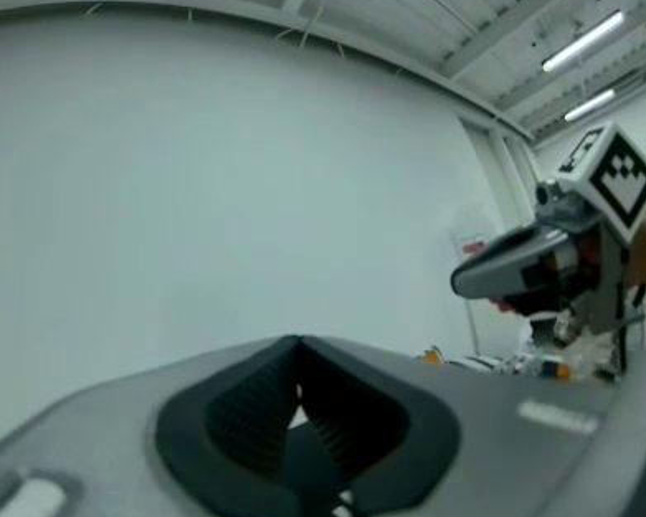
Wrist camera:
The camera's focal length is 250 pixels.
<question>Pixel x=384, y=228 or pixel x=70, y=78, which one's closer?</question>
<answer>Pixel x=70, y=78.</answer>
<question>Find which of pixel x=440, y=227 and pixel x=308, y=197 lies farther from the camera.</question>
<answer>Pixel x=440, y=227.</answer>
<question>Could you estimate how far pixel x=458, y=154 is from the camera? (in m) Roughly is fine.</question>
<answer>Around 2.14 meters.</answer>
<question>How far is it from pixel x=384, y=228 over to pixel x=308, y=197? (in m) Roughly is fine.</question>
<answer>Around 0.49 meters.</answer>
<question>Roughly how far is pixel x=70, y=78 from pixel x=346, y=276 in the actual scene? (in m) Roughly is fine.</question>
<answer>Around 1.58 meters.</answer>
